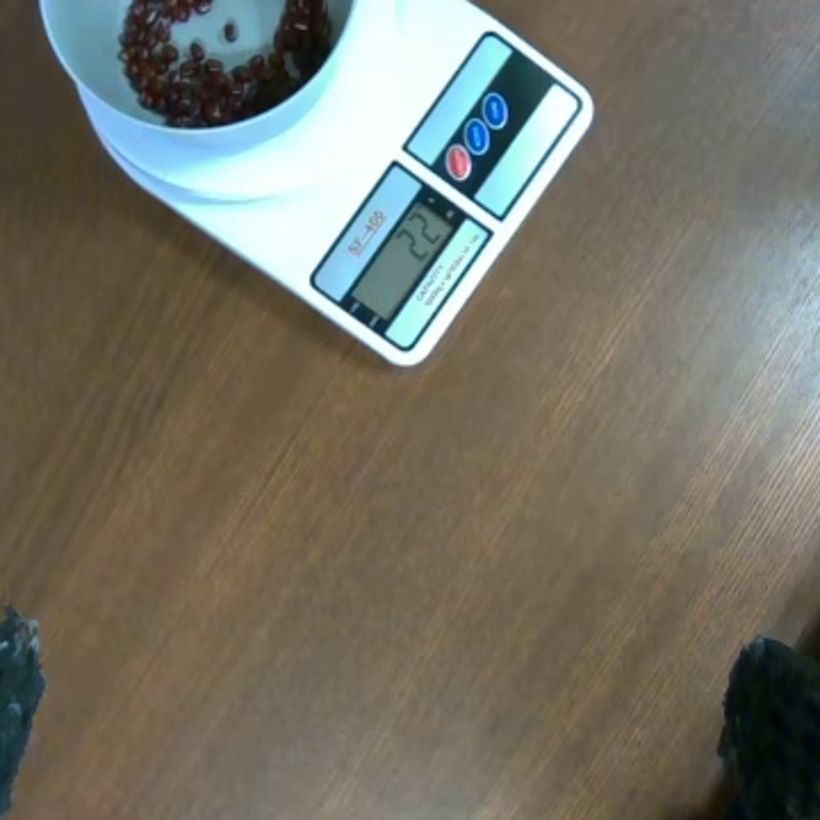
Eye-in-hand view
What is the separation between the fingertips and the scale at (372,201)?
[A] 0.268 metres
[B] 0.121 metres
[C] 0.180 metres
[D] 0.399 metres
A

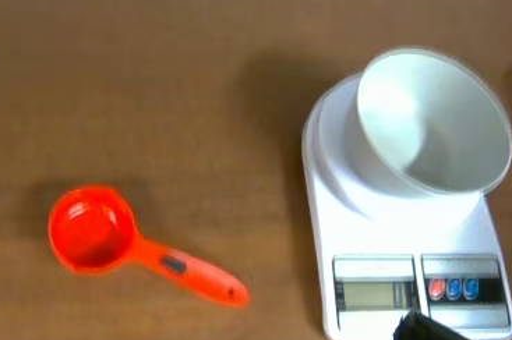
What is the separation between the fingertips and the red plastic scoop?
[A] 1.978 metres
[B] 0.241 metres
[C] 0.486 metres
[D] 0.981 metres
B

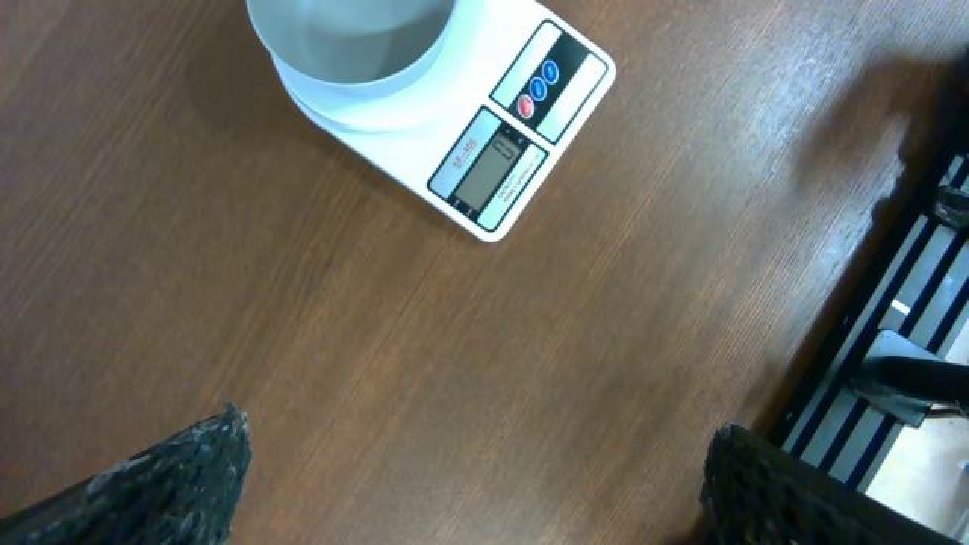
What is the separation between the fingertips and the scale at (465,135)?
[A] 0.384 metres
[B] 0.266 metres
B

